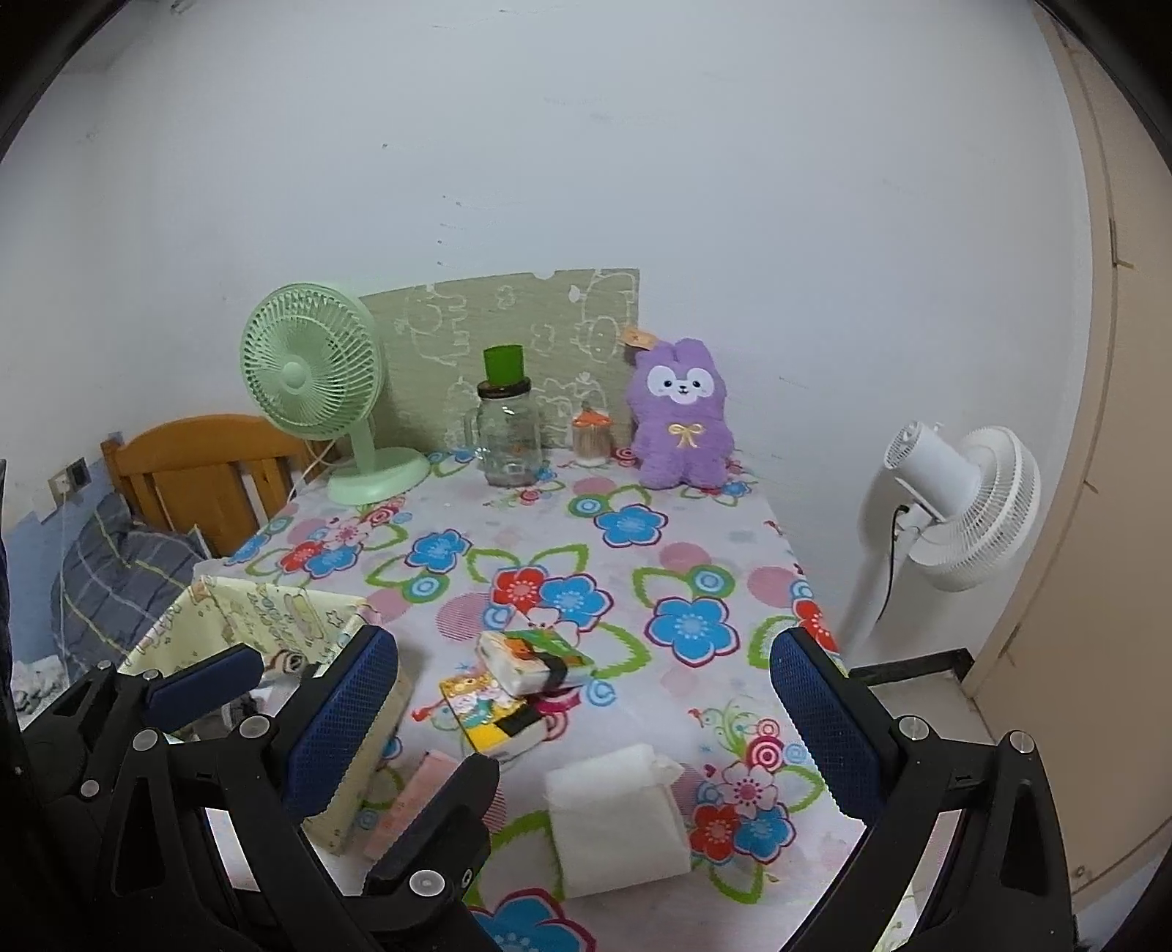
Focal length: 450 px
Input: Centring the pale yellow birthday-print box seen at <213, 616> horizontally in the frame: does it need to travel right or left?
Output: Right.
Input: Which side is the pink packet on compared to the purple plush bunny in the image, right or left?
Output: Left.
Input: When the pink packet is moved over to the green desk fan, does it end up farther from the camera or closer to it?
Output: Farther.
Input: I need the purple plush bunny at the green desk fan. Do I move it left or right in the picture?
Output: Left.
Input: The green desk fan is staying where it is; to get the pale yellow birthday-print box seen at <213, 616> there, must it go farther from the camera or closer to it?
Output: Farther.
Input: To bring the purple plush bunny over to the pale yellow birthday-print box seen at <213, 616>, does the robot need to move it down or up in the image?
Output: Down.
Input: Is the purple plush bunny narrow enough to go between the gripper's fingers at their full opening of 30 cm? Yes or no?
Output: Yes.
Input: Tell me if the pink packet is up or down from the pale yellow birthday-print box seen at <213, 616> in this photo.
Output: Down.
